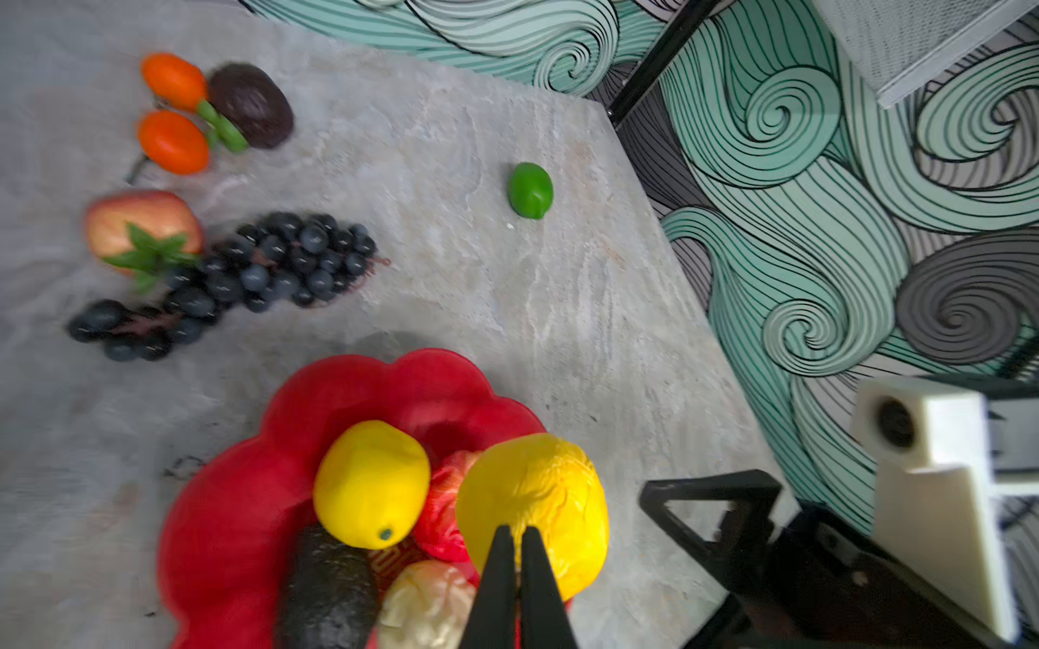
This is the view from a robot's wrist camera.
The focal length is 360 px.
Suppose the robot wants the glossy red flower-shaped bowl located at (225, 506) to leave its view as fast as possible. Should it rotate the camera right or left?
right

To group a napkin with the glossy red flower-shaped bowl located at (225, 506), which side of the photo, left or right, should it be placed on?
left

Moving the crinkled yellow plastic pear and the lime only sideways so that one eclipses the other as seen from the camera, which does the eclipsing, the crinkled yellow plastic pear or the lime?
the crinkled yellow plastic pear

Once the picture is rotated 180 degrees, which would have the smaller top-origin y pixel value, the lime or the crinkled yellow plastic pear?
the crinkled yellow plastic pear

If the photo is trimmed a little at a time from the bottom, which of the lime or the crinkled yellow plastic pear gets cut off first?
the crinkled yellow plastic pear

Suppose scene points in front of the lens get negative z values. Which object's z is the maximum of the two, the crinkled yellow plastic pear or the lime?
the crinkled yellow plastic pear

